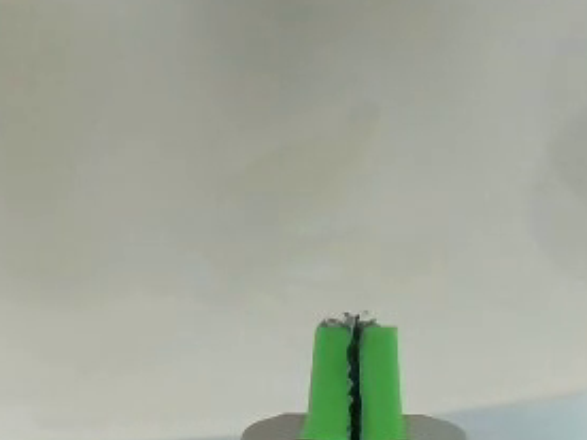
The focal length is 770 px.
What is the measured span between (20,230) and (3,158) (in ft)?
0.130

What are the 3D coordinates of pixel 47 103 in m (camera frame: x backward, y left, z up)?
(-0.330, 0.110, 0.051)

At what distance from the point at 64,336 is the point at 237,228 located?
4.56 inches

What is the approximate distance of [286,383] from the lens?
0.420 meters

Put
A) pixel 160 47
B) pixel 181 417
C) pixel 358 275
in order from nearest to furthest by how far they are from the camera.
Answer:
pixel 160 47
pixel 358 275
pixel 181 417

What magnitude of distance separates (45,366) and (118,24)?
7.84 inches

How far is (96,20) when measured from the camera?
0.312 m

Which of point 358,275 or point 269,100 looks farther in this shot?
point 358,275

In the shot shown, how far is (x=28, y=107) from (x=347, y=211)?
0.156m

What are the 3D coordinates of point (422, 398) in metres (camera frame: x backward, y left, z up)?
(-0.431, -0.073, -0.103)

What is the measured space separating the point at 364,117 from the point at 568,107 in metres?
0.097

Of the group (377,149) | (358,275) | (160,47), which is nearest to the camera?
(160,47)

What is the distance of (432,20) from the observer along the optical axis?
12.56 inches

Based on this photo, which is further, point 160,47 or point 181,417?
point 181,417

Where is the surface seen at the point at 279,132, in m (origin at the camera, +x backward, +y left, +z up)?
(-0.343, 0.006, 0.039)

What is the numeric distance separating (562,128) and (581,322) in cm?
12.3

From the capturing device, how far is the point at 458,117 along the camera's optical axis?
0.343 m

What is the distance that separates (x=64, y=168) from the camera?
1.140 ft

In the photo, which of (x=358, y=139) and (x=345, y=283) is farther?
(x=345, y=283)

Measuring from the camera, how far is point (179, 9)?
31.2cm

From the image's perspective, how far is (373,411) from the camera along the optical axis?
0.120m

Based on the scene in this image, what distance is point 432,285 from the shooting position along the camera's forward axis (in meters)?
0.390

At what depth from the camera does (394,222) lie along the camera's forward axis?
1.213 ft
